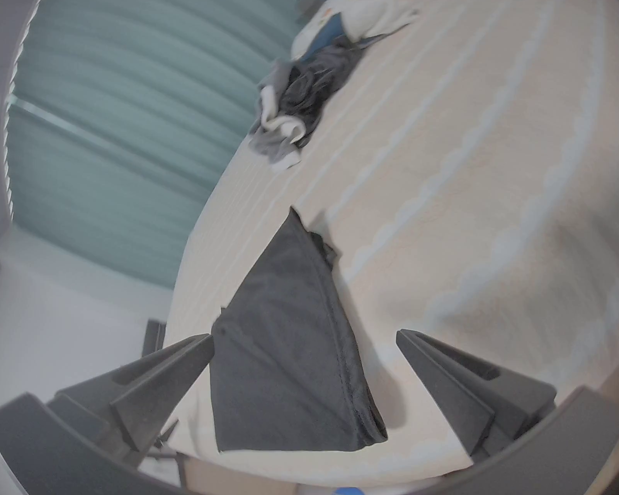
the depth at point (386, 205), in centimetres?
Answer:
17.6 cm
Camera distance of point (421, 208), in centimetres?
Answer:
14.7 cm
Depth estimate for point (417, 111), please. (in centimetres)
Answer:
17.5 cm
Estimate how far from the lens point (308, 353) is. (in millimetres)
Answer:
170 mm
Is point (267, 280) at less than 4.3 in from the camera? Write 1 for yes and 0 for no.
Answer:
0
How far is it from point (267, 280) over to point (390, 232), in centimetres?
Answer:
15.9 cm
